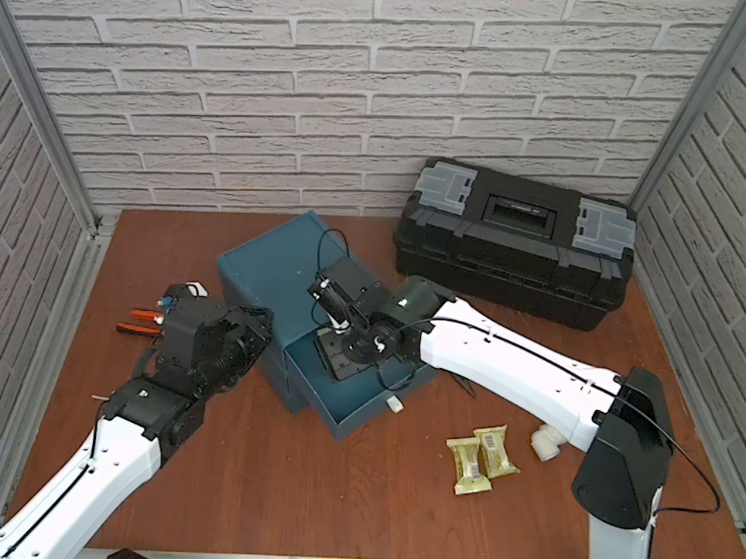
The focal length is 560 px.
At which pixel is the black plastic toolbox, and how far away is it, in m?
(523, 243), 0.970 m
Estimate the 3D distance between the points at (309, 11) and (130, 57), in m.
0.325
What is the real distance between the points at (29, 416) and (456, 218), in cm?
83.1
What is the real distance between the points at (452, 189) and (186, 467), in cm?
67.0
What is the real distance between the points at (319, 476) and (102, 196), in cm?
76.4
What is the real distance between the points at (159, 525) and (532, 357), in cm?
62.1
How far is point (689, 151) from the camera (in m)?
1.062
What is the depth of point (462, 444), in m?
0.897
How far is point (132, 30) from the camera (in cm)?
94.4
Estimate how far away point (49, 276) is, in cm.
111.4
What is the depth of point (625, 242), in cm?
96.1
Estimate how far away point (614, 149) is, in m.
1.122
